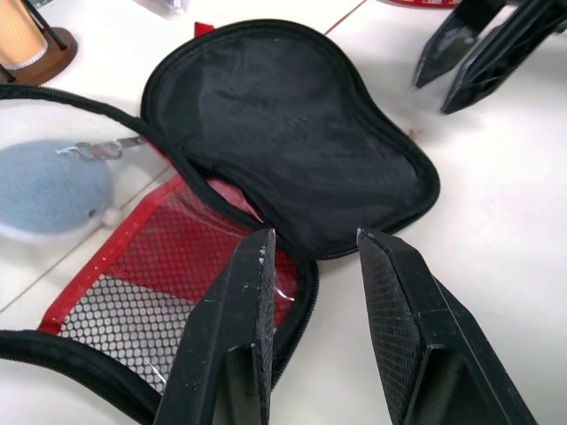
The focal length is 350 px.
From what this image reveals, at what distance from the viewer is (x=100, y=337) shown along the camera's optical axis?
0.186 meters

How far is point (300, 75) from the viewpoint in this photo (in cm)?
28.4

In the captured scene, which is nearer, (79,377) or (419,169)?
(79,377)

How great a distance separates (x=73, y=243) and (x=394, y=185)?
21.9 centimetres

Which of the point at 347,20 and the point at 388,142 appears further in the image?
the point at 347,20

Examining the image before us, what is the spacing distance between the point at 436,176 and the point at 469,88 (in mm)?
55

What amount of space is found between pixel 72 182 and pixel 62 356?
0.141 meters

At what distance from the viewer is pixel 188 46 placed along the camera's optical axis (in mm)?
317

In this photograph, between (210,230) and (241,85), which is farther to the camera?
(241,85)

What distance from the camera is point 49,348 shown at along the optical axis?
6.15 inches

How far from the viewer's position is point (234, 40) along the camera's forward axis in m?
0.321

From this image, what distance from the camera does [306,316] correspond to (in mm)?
171

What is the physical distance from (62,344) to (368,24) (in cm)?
33.3

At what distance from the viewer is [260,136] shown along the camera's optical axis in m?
0.258

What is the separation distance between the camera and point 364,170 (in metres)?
0.229

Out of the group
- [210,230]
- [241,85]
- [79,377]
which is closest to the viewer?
[79,377]

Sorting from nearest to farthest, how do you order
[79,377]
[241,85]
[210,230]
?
[79,377]
[210,230]
[241,85]

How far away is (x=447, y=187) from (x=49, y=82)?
0.396 metres

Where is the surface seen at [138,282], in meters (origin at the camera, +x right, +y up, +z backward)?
(-0.084, -0.039, -0.202)

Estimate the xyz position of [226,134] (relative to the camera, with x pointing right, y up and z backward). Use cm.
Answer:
(-4.2, 6.1, -26.2)

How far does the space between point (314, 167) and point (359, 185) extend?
0.033 m

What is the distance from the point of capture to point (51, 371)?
186mm

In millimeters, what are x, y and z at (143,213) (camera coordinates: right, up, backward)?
(-89, 1, -223)
